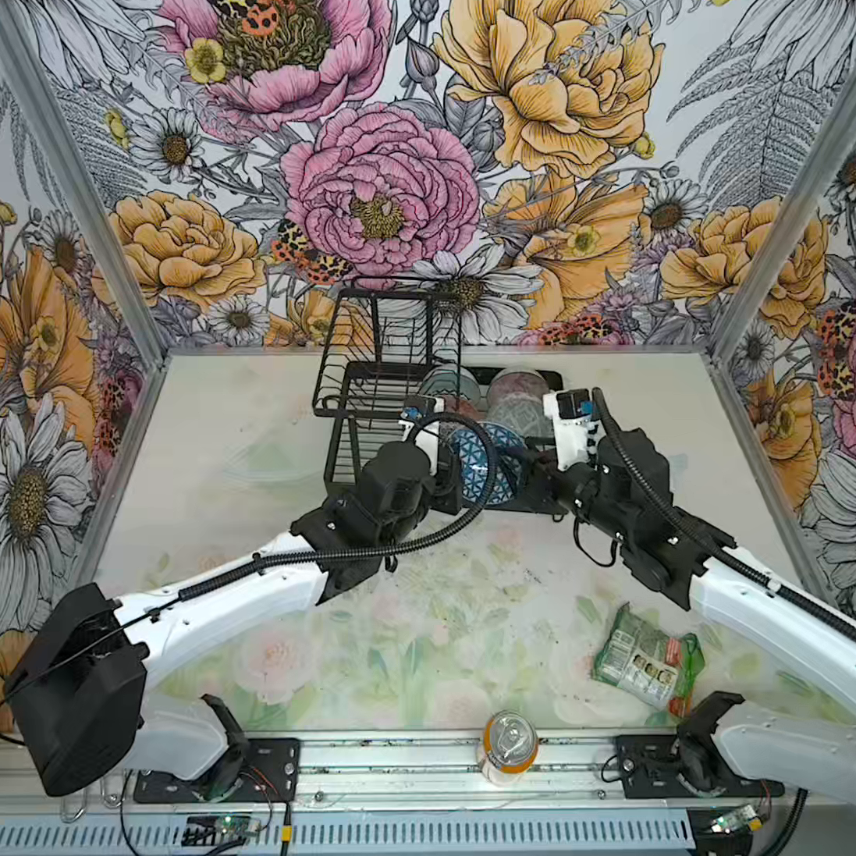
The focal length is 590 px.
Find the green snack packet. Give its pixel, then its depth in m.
(658, 668), 0.805 m
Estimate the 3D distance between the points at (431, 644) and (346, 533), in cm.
34.9
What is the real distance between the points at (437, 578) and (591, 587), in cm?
23.9
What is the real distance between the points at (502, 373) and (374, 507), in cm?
55.5
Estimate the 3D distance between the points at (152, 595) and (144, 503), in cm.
59.1
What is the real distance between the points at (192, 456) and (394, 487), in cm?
62.4
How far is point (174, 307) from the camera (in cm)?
119.8
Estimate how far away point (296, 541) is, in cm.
57.0
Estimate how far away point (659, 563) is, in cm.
58.3
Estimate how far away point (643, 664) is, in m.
0.808
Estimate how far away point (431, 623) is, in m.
0.883
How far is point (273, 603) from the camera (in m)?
0.532
